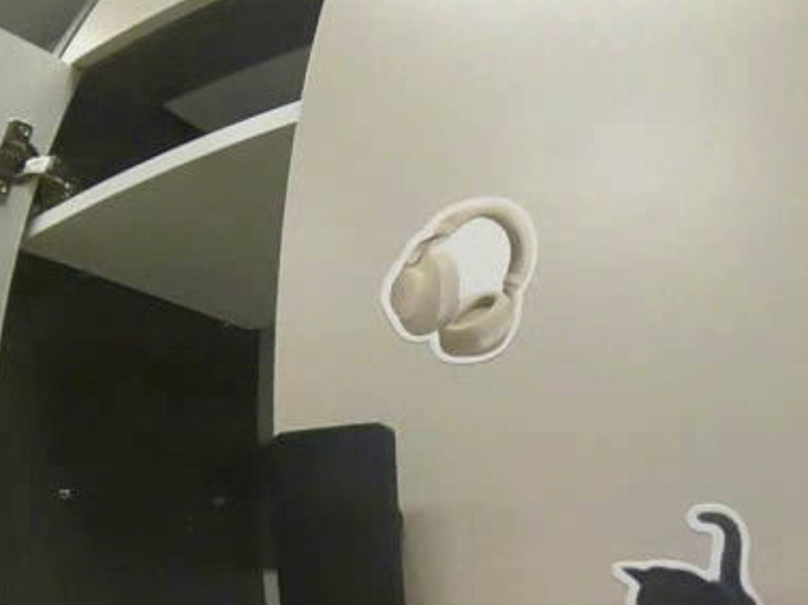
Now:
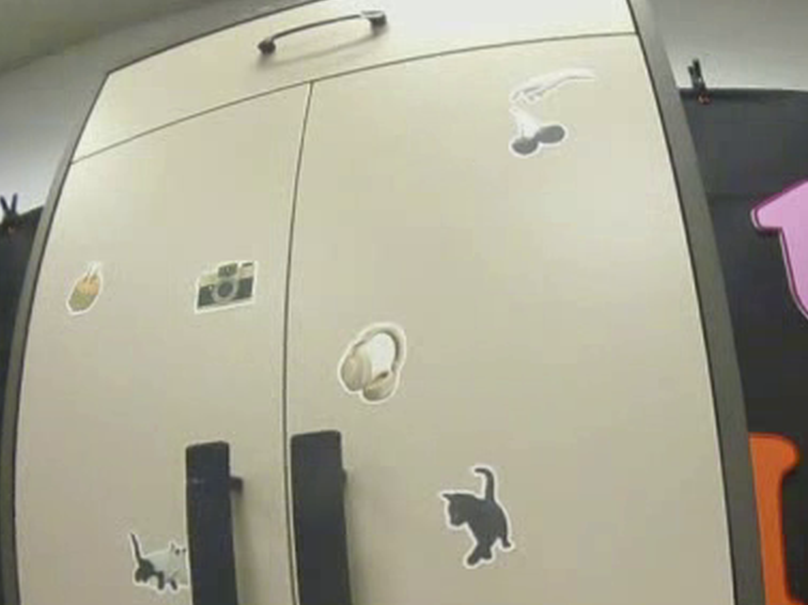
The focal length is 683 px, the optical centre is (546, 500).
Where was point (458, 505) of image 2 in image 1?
[671, 592]
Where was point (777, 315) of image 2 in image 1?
out of view
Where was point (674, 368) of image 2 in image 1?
out of view
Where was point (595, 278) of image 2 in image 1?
out of view
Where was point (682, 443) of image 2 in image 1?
out of view
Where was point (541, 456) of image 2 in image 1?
out of view
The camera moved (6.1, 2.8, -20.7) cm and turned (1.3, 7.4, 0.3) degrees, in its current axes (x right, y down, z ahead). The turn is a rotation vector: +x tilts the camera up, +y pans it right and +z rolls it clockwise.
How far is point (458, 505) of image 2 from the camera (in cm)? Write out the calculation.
Same point in image 1: (671, 592)
Lens distortion: too large to triangulate
Depth by eye ≈ 38.7 cm
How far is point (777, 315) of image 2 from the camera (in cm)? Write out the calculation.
Same point in image 1: out of view, so can't triangulate
Depth by eye ≈ 88.9 cm
